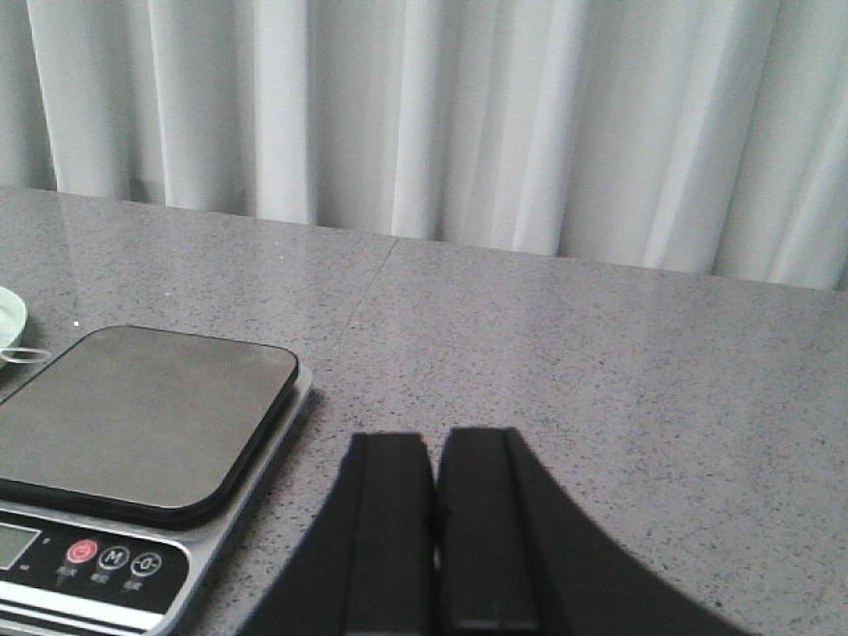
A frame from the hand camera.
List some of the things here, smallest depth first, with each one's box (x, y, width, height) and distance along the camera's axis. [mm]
silver digital kitchen scale: [0, 326, 311, 310], 309 mm
white curtain: [0, 0, 848, 288], 626 mm

